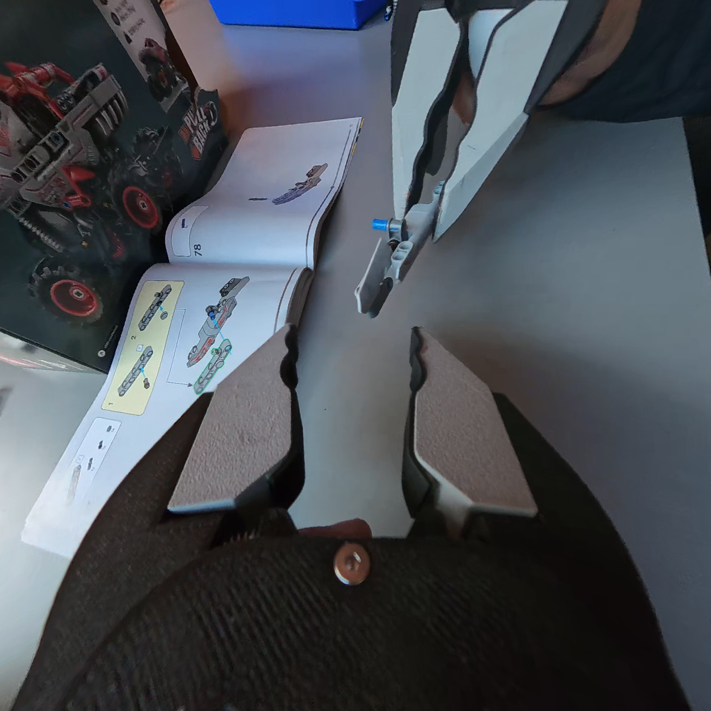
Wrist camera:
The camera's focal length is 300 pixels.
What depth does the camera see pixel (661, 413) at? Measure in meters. The depth is 0.144 m.
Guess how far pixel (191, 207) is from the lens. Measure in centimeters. Roughly 25.3 cm.
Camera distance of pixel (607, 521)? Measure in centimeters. Looks like 6.0 cm.
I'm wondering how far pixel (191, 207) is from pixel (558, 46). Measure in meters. Around 0.258 m, point to point.
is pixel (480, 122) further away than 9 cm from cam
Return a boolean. True
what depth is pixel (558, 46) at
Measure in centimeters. Its depth is about 12.7 cm.
